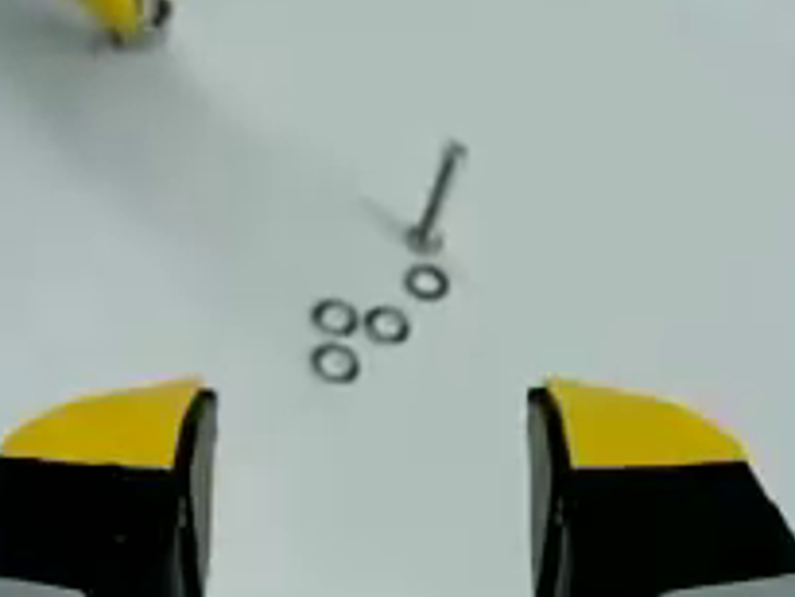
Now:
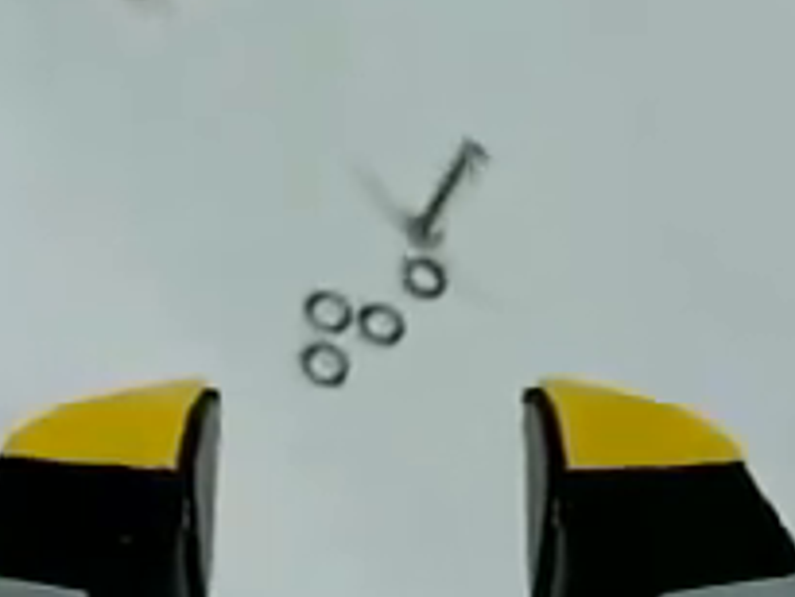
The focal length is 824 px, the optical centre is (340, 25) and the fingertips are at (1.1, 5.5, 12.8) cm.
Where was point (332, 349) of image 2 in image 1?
[341, 349]
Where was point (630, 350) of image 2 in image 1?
[633, 344]
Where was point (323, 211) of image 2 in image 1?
[323, 228]
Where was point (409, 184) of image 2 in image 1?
[407, 198]
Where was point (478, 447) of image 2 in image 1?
[483, 441]
